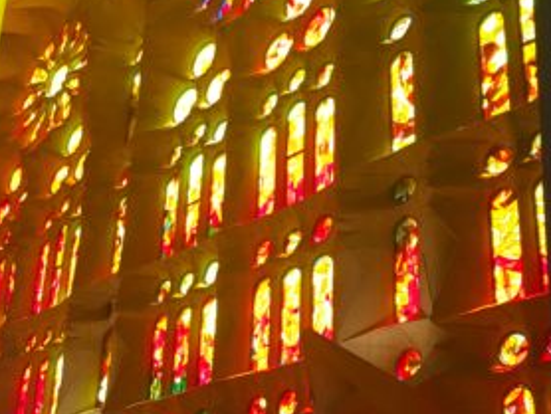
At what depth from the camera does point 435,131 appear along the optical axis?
1167cm

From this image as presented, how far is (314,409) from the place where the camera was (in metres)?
11.2

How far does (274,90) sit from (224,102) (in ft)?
3.44

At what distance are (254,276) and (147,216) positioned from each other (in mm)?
2890

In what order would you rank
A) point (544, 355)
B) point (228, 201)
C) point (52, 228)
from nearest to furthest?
point (544, 355) → point (228, 201) → point (52, 228)

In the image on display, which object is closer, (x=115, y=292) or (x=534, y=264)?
(x=534, y=264)

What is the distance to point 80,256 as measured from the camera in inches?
648

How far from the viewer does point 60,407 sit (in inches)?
610

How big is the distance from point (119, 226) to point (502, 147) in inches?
285

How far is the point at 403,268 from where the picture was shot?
11.8 meters

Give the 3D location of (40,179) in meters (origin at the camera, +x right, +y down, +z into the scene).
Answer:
(-4.13, -0.49, 18.61)

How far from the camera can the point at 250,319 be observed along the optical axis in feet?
44.2

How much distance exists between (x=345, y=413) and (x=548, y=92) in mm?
8022

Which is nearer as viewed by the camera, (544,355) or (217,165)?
(544,355)

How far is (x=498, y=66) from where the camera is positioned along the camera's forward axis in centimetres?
1185

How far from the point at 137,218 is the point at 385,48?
483 centimetres

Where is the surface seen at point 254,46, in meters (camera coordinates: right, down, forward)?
(-0.30, -2.28, 15.25)

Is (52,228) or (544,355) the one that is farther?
(52,228)

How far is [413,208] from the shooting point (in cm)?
1166

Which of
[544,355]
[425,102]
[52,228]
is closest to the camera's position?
[544,355]

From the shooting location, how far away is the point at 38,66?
784 inches

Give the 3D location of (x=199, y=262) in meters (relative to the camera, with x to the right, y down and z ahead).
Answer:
(-1.05, 0.76, 14.62)

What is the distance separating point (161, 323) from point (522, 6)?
6568mm
